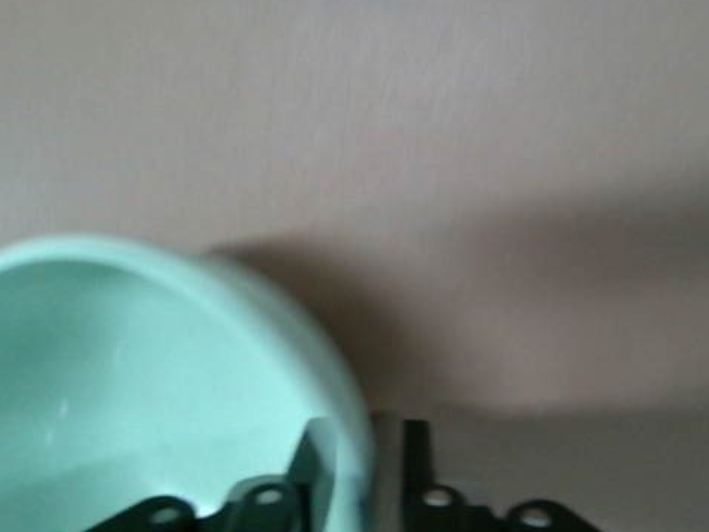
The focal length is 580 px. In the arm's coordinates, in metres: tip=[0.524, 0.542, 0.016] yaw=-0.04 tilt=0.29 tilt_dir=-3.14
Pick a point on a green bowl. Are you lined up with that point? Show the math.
Green bowl: pixel (106, 375)
Where the gripper would land: (369, 454)
Gap right in the picture: about -0.101 m
Gap up in the picture: about 0.010 m
Picture right, in the arm's axes = (cos(yaw), sin(yaw)) = (cos(-0.04), sin(-0.04)) = (0.999, -0.040)
Picture up, in the arm's axes = (-sin(yaw), cos(yaw)) = (0.040, 0.999)
Move = gap right * picture right + gap up * picture up = -0.101 * (0.999, -0.040) + 0.010 * (0.040, 0.999) = (-0.100, 0.014) m
Goal = tip + move = (0.524, 0.542) + (-0.100, 0.014) = (0.424, 0.556) m
Distance to move = sqrt((-0.100)^2 + 0.014^2) = 0.101 m
Lined up (within 0.02 m)? 0.101 >= 0.02, so no
